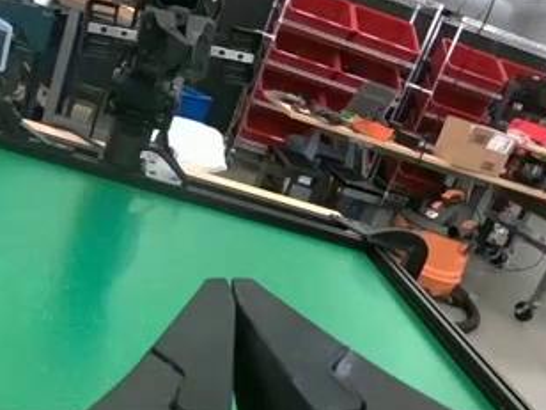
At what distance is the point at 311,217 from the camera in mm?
830

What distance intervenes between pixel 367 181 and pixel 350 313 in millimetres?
2569

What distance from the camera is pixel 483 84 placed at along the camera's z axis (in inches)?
165.31

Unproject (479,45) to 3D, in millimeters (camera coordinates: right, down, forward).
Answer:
(1543, -1219, 4712)

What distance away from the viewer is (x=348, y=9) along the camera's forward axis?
3871 mm

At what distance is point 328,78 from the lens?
3.771m

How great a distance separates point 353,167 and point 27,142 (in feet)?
8.837

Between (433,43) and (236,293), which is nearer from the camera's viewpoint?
(236,293)

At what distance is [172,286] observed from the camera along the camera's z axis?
507mm

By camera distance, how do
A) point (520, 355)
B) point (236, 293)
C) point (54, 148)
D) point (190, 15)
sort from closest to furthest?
point (236, 293), point (190, 15), point (54, 148), point (520, 355)

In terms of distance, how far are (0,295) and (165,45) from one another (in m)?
0.280

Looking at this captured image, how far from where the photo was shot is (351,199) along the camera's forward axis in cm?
301.3

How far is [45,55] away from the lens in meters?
2.372

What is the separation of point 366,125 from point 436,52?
1452 millimetres

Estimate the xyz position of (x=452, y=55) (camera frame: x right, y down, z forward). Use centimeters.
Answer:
(119.2, -101.1, 415.8)

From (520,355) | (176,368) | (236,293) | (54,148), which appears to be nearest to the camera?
(176,368)

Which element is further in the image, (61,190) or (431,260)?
(431,260)

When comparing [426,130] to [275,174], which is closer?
[275,174]

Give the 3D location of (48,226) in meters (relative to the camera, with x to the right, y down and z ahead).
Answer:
(-0.211, 0.020, 0.518)

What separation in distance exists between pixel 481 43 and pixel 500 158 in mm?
1801

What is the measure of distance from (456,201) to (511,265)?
149.7cm

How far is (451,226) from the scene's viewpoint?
3.169 m

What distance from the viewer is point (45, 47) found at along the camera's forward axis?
2.330 meters
